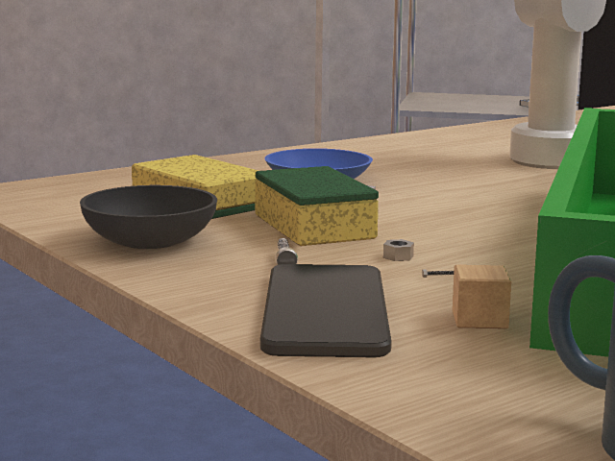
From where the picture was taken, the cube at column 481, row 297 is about 24.8 inches away.
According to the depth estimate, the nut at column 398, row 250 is 30.0 inches from the camera.
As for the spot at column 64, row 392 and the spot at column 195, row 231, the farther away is the spot at column 64, row 392.
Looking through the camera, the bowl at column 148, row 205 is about 33.2 inches away.
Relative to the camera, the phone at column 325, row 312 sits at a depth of 25.0 inches.
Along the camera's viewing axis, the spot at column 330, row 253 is 30.8 inches out.
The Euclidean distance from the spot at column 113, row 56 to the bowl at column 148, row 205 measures 125.3 inches.
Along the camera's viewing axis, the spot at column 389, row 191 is 38.2 inches out.
